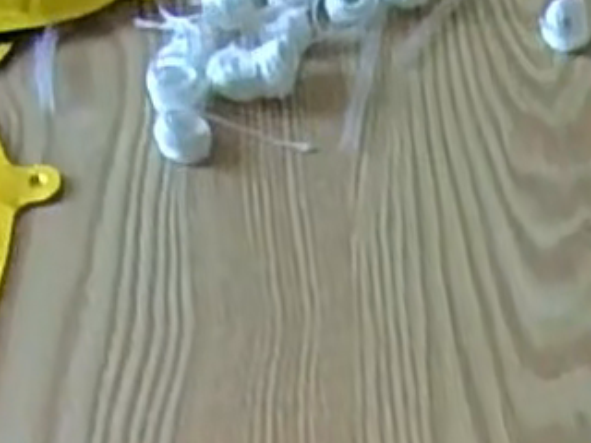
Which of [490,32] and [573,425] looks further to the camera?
[490,32]

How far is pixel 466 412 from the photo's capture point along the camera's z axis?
14.93 inches

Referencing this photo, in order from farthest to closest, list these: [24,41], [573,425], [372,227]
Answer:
[24,41], [372,227], [573,425]

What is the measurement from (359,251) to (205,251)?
5.2 cm

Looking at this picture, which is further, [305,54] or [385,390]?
[305,54]

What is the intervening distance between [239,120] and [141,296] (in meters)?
0.087

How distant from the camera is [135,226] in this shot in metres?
0.432

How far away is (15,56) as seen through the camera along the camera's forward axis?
0.486 metres

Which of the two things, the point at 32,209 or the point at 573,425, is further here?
the point at 32,209

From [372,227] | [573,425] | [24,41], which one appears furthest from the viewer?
[24,41]

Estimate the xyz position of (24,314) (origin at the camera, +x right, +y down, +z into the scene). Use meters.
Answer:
(-0.088, 0.030, 0.403)

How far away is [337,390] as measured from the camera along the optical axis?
1.262 ft

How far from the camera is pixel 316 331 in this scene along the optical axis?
1.313ft

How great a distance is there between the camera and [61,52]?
0.487 m

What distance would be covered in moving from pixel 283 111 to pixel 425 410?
14.0 centimetres

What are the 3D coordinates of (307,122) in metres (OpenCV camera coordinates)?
(0.004, -0.037, 0.464)

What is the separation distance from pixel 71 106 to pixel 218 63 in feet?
0.191

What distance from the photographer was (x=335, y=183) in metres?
0.444

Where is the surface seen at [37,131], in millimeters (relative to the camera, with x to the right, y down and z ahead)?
(-95, -33, 459)

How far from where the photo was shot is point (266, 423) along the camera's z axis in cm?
37.7

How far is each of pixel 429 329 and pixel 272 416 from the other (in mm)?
60

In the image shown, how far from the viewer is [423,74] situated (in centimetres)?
48.2

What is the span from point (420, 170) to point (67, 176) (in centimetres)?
12.6
